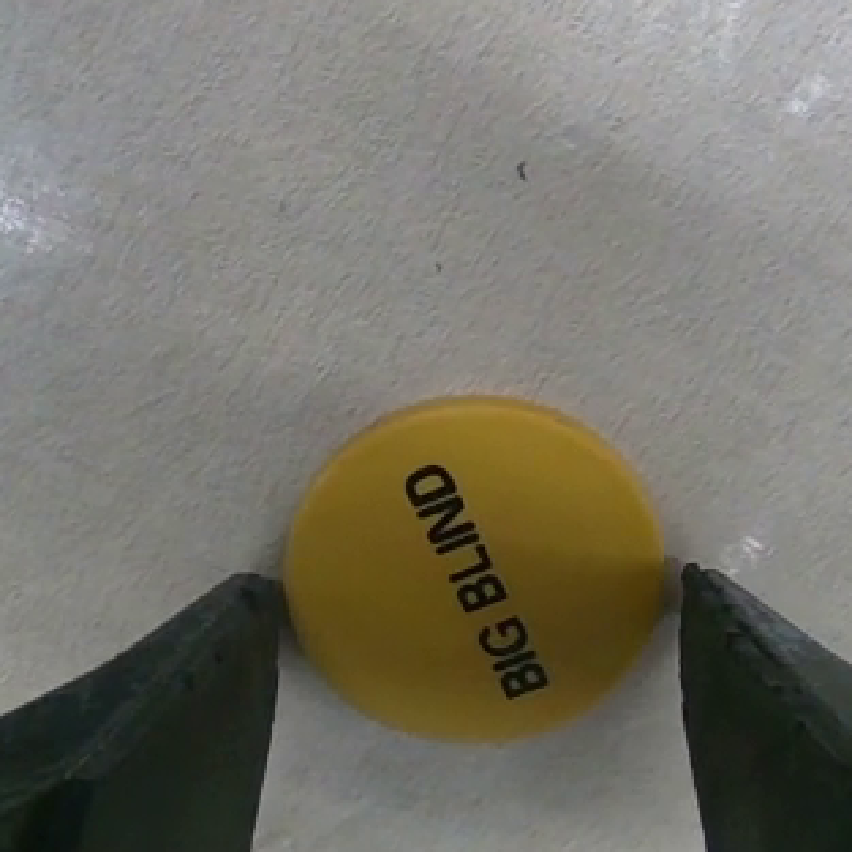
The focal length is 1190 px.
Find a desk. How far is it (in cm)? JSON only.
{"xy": [132, 58], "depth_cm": 12.9}
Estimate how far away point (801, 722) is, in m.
0.09
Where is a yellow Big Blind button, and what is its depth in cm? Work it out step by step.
Pixel: (477, 548)
Opposite edges: (284, 568), (665, 568)
Span in pixels = 665 - 284 = 381 px
True span ≈ 4.7 cm
Distance = focal length * true span / span in pixels = 1190 * 4.7 / 381 = 14.7 cm
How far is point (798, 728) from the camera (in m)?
0.09
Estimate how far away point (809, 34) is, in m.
0.13
